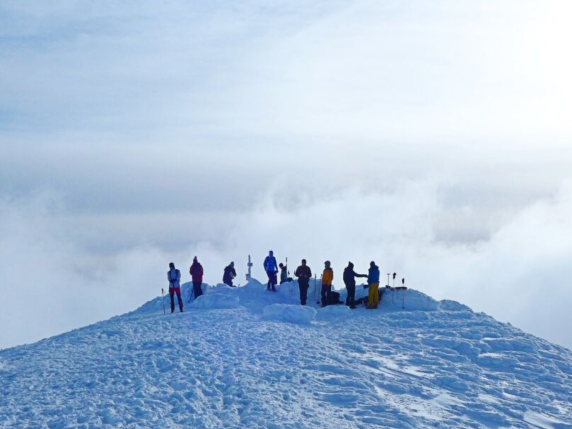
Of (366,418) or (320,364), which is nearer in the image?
(366,418)

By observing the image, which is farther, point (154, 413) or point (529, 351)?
point (529, 351)

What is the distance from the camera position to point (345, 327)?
29.3m

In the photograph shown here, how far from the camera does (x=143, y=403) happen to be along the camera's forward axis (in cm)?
1951

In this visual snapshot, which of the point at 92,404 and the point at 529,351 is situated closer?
the point at 92,404

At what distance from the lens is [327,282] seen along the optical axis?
108 feet

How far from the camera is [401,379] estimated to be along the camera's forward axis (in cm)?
2246

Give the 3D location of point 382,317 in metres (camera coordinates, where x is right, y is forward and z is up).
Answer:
(3.85, 30.86, -4.15)

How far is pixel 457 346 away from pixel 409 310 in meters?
5.83

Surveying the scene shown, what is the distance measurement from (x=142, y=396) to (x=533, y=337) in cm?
1537

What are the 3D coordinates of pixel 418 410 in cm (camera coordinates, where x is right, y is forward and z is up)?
(339, 1970, -504)

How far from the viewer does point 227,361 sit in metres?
23.4

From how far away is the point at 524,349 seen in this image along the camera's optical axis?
2674cm

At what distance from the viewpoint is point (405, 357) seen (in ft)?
82.2

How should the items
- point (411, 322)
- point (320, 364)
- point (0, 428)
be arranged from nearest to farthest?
1. point (0, 428)
2. point (320, 364)
3. point (411, 322)

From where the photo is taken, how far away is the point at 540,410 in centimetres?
2070

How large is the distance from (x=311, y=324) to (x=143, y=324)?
6.45 meters

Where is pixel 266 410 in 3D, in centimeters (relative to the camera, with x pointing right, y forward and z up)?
(-46, 1884, -477)

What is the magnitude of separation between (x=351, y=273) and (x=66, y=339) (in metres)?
11.7

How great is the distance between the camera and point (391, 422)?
18329 millimetres

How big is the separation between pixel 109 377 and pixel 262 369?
431 centimetres

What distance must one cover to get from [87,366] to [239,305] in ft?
33.6

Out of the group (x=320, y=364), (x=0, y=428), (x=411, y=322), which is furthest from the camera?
(x=411, y=322)
